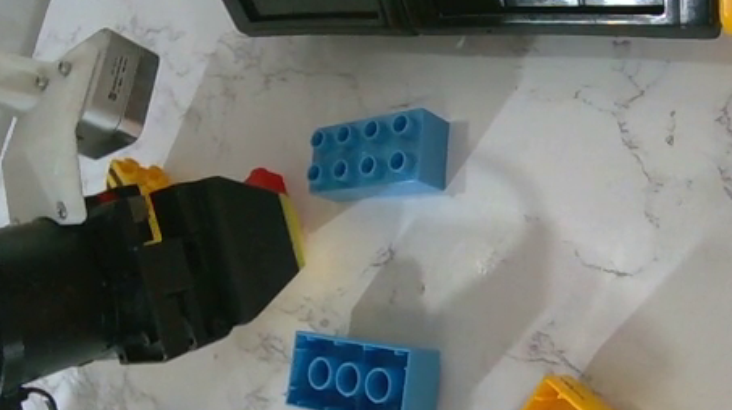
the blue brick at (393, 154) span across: 33 millimeters
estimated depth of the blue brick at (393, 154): 261 millimeters
